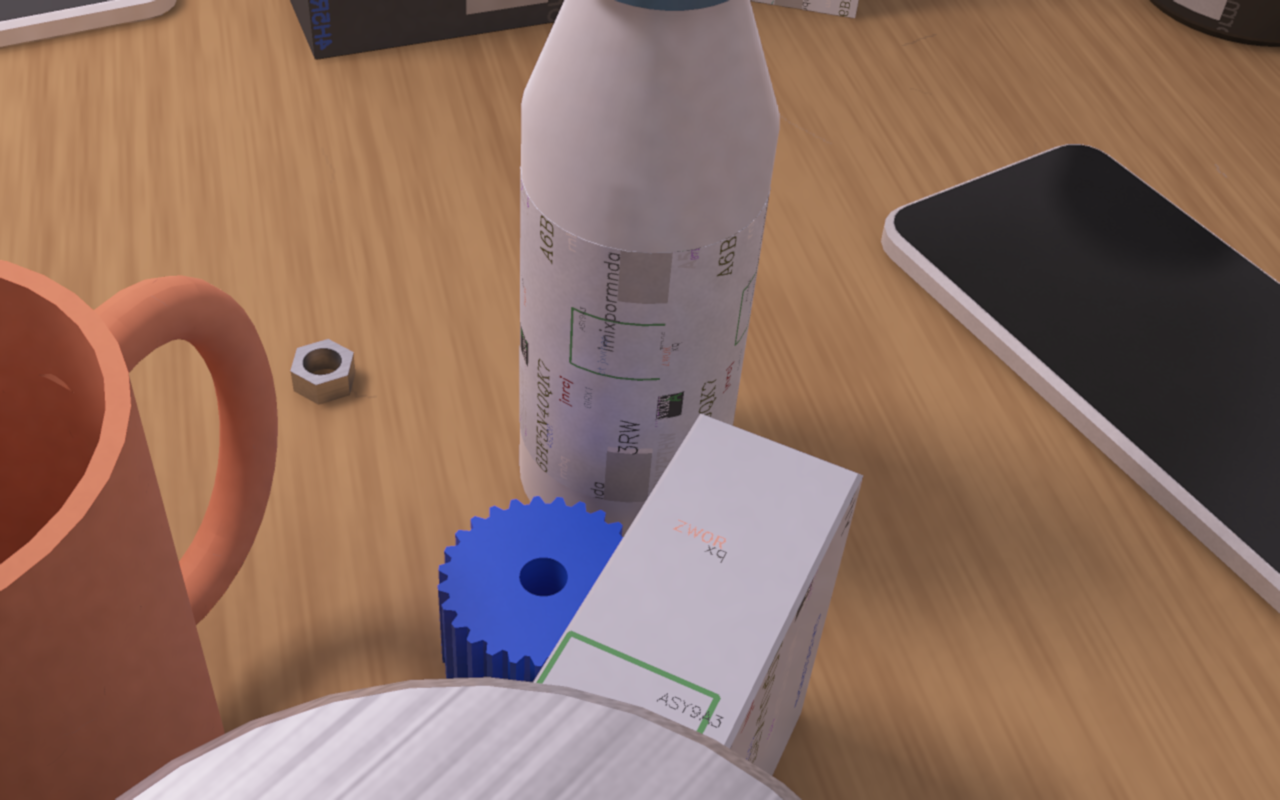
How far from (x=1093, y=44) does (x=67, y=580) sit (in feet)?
1.243

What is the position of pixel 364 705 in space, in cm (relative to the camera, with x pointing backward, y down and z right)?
(-10.3, 2.2, -1.9)

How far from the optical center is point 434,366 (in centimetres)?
34.2

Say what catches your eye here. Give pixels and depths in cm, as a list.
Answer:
- nut (320,360): 33.7 cm

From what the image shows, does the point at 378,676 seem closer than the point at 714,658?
No

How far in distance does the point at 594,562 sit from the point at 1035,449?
118mm

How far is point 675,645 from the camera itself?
0.206 m

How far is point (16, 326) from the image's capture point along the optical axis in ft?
0.666

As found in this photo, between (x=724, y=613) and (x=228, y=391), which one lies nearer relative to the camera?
(x=724, y=613)

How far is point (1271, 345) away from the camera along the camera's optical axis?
1.157 feet

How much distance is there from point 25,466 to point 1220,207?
317 mm

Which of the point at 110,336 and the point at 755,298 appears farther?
the point at 755,298

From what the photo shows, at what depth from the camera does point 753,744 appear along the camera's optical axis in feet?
0.729

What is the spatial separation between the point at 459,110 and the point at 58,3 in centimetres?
12.2

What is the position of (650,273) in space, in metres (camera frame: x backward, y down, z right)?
(-0.253, -0.022, 0.002)

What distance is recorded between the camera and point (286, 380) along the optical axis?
1.101 ft

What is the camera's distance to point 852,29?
0.455m

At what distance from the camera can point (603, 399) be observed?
0.277 metres
